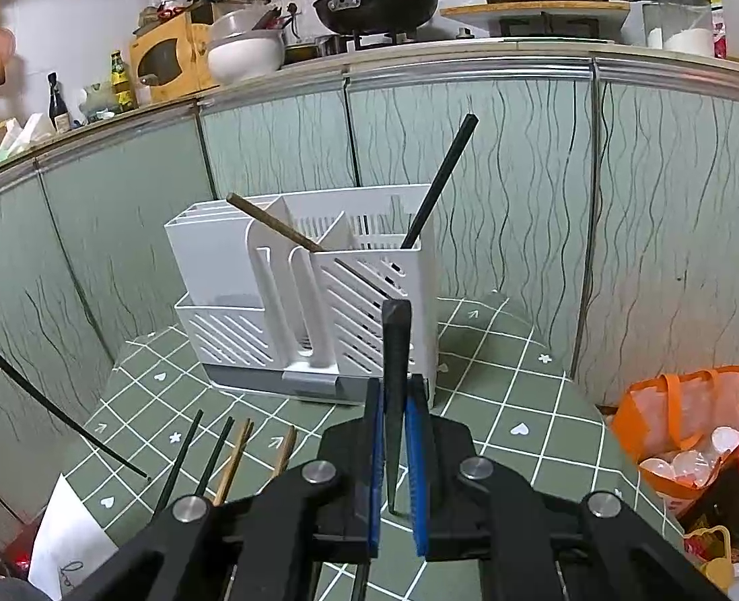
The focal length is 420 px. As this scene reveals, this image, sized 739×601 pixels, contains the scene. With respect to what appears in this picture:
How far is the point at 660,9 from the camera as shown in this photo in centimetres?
43.2

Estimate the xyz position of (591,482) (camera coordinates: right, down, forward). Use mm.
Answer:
(169, 141, 262)

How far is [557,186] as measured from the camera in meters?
0.612

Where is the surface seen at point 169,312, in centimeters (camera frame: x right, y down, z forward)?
(-50.9, 3.2, 97.0)

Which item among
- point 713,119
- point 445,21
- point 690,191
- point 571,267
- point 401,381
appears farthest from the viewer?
point 445,21

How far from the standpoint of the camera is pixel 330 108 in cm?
74.4

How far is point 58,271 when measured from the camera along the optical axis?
0.682 metres

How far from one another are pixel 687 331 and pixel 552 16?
0.695m

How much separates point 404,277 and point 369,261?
27 millimetres

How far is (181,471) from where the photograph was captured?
328 millimetres

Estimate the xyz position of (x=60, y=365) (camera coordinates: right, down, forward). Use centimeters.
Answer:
(-67.2, 14.3, 70.5)

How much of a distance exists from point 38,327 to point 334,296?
742mm

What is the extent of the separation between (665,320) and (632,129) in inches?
13.50

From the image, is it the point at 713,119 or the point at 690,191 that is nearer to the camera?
the point at 713,119

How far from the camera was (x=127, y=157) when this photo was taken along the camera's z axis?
2.570 feet

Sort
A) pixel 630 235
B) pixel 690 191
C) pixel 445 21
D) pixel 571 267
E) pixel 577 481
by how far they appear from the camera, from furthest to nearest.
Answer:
1. pixel 445 21
2. pixel 571 267
3. pixel 630 235
4. pixel 690 191
5. pixel 577 481

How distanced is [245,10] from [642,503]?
1128 millimetres

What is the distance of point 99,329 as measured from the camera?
79.3 centimetres

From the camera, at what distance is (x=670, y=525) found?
23.7 cm

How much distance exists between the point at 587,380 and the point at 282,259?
0.691 m

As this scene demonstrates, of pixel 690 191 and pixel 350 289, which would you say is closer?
pixel 350 289

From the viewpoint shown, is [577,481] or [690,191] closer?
[577,481]

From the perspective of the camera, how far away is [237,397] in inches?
16.12
